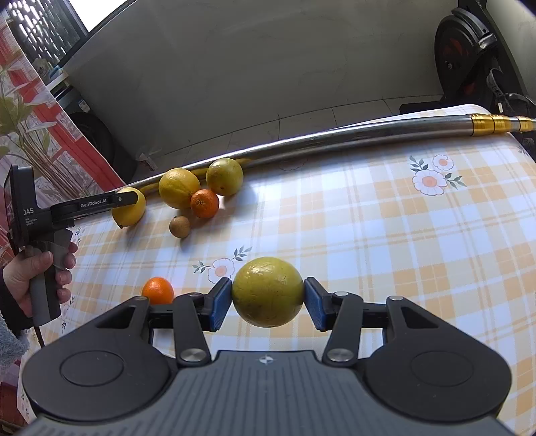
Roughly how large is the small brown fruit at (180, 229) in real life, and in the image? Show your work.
Real span ≈ 2.7 cm
Edges: (180, 216), (180, 238)
Apparent span = 238 - 216 = 22 px
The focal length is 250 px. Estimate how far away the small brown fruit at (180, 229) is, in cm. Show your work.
Depth = focal length × real span / apparent span = 250 × 2.7 / 22 = 30.7 cm
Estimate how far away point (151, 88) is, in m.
1.169
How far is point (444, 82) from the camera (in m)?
0.768
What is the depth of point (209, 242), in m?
0.280
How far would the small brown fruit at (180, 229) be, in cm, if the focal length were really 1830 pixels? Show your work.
Depth = focal length × real span / apparent span = 1830 × 2.7 / 22 = 224.6 cm
